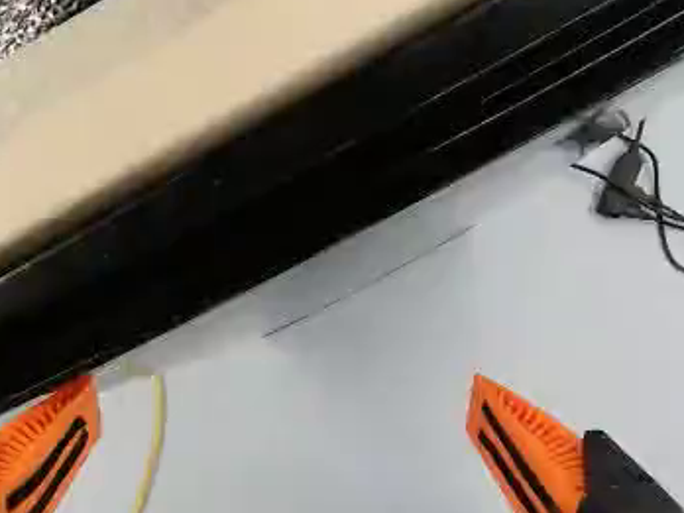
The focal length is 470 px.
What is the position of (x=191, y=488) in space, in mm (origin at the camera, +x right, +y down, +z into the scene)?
(-289, 447, 850)

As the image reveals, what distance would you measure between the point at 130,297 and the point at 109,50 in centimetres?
7.4

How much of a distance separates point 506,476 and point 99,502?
956 millimetres

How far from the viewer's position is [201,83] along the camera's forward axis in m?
0.13

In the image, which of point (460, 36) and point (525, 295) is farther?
point (525, 295)

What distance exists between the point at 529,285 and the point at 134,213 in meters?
0.91

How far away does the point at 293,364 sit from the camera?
0.88 metres

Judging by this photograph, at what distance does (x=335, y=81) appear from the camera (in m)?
0.14

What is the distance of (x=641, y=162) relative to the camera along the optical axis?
959 mm

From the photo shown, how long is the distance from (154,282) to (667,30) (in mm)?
174

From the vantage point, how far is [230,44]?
133 mm

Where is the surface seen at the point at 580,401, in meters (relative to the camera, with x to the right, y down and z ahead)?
(0.438, 0.272, 0.919)

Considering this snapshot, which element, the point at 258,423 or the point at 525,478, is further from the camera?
the point at 258,423

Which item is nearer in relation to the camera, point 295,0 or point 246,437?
point 295,0

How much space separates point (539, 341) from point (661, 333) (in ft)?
0.72

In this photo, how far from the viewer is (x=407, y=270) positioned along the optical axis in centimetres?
93.3

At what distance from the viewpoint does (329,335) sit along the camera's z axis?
895 millimetres

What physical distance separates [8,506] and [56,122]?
0.352 feet

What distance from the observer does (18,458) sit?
11.7 centimetres

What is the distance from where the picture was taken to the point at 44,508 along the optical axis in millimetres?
127

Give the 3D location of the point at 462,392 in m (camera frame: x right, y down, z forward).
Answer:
(0.224, 0.257, 0.907)
